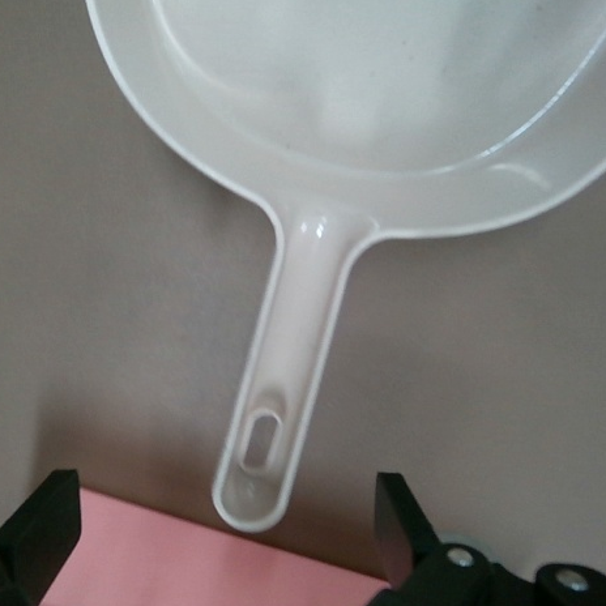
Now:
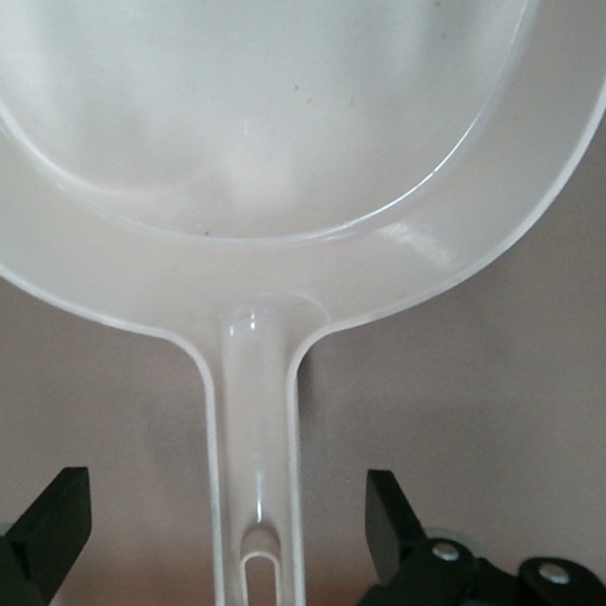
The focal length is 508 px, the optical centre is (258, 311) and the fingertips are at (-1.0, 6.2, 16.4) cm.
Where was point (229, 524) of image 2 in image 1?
[254, 377]
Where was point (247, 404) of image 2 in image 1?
[298, 284]
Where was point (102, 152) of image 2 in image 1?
[223, 47]
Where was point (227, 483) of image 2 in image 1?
[262, 347]
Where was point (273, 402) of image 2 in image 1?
[320, 291]
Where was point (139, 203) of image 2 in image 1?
[239, 101]
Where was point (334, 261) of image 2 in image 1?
[391, 196]
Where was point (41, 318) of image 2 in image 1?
[115, 179]
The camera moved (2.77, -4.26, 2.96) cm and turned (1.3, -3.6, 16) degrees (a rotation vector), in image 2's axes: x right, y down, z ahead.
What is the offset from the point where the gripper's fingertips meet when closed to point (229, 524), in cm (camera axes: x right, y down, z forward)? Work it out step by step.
Same point in image 1: (254, 377)
Lens distortion: small
Corrected for the turn = (254, 377) rotated by (-1.3, 3.6, -16) degrees = (306, 383)
Shift in y = 383 - 524 = -141 px
Pixels from centre = 383 - 311 = 72 px
Depth = (focal length · move down - pixels from centre · move ahead) / shift = (508 · (-4.26) - 72 · 2.96) / (-141) = (-2164.08 - 213.12) / (-141) = -2377.2 / (-141) = 16.9 cm
Right of the camera = (x - centre x) · depth / focal length = (229 - 258) · 16.9 / 508 = -1.0 cm
Down from the camera = (y - centre y) · depth / focal length = (524 - 311) · 16.9 / 508 = 7.1 cm
Offset = (right, down, depth) - fingertips = (-1.0, 7.1, 16.9) - (-1.0, 6.2, 16.4) = (0.0, 0.9, 0.5) cm
Would closing now pinch that exact spot? yes
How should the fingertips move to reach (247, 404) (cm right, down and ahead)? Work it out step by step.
Same point in image 1: (298, 284)
Lens distortion: small
Corrected for the turn = (298, 284) rotated by (-1.3, 3.6, -16) degrees = (322, 281)
Shift in y = 281 - 404 = -123 px
Pixels from centre = 281 - 311 = -30 px
Depth = (focal length · move down - pixels from centre · move ahead) / shift = (508 · (-4.26) - (-30) · 2.96) / (-123) = (-2164.08 - (-88.8)) / (-123) = -2075.28 / (-123) = 16.9 cm
Right of the camera = (x - centre x) · depth / focal length = (247 - 258) · 16.9 / 508 = -0.4 cm
Down from the camera = (y - centre y) · depth / focal length = (404 - 311) · 16.9 / 508 = 3.1 cm
Offset = (right, down, depth) - fingertips = (-0.4, 3.1, 16.9) - (-1.0, 6.2, 16.4) = (0.6, -3.1, 0.5) cm
Would closing now pinch that exact spot? no
